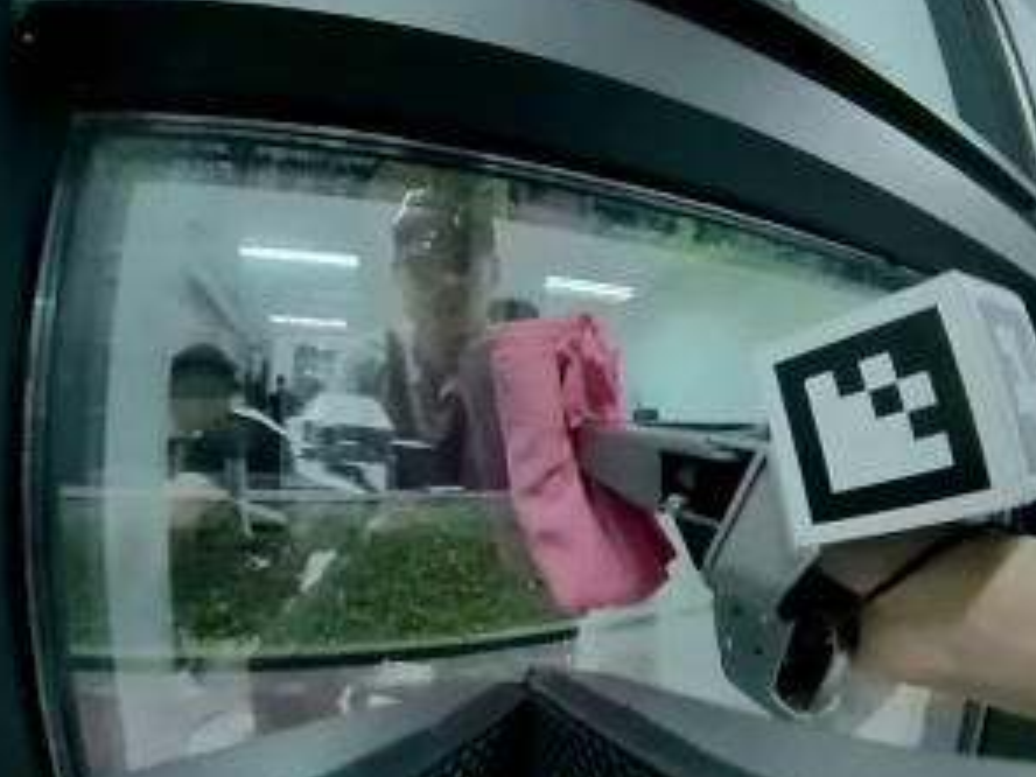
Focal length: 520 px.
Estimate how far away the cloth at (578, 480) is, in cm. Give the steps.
Real span ≈ 15.0 cm
Edge pixels: (533, 320), (613, 603)
Apparent span = √((613 - 533)² + (603 - 320)²) = 294 px
Distance = focal length · real span / apparent span = 520 · 15.0 / 294 = 26.5 cm
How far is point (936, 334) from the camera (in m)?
0.120
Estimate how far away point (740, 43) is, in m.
0.248
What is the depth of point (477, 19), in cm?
19.5
